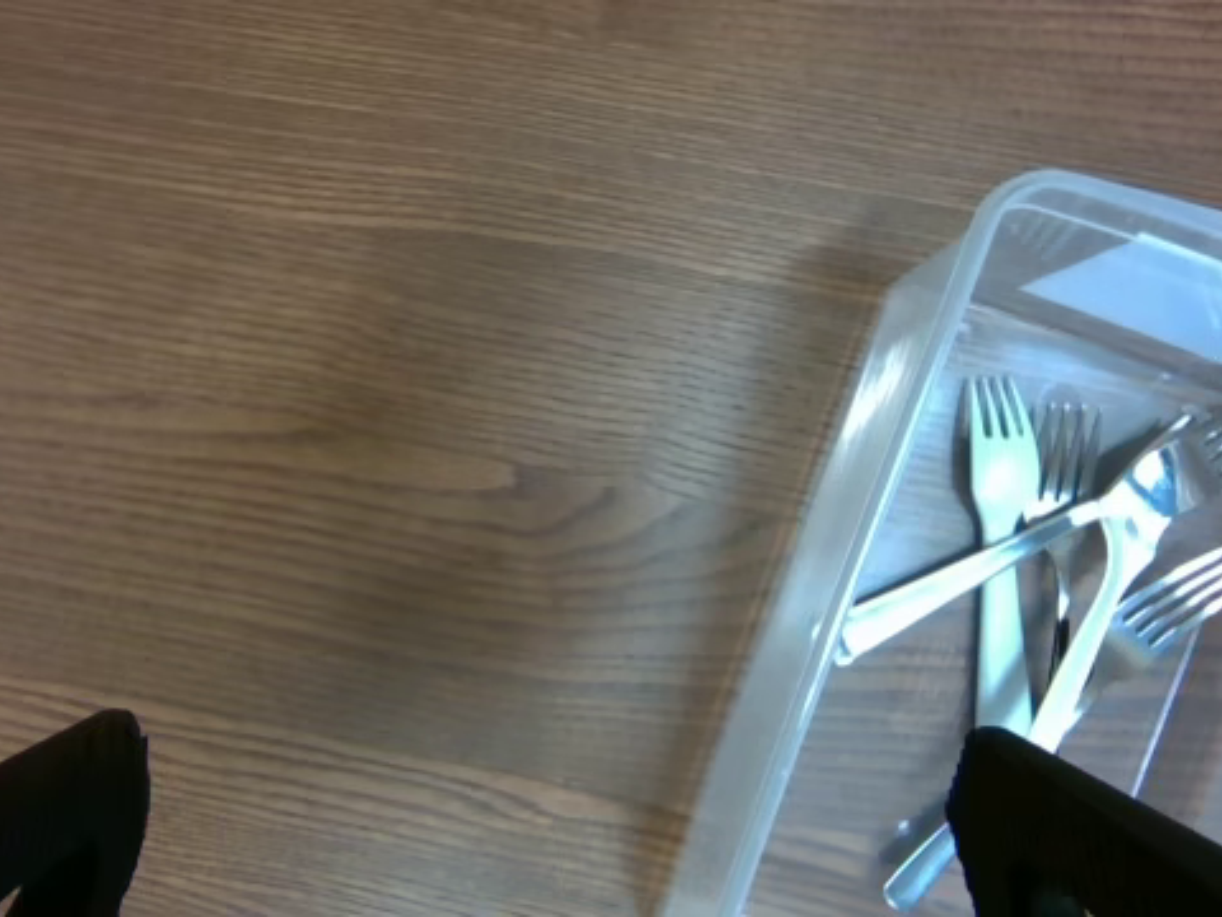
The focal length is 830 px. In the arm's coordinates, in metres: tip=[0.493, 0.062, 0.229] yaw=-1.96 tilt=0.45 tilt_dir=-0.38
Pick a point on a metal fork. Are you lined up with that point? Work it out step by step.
Metal fork: pixel (1159, 615)
Going straight down, the gripper lands at: (557, 544)
Gap right in the image ≈ 0.238 m
Gap up in the image ≈ -0.025 m
Image right, in the arm's axes = (cos(yaw), sin(yaw)) = (cos(-1.96), sin(-1.96)) = (-0.379, -0.925)
Image up, in the arm's axes = (-sin(yaw), cos(yaw)) = (0.925, -0.379)
Move = gap right × image right + gap up × image up = 0.238 × (-0.379, -0.925) + (-0.025) × (0.925, -0.379) = (-0.113, -0.211) m
New position = tip + move = (0.493, 0.062) + (-0.113, -0.211) = (0.380, -0.149) m
Length of the move = √((-0.113)² + (-0.211)²) = 0.239 m
Lined up (within 0.02 m)? 0.239 ≥ 0.02, so no
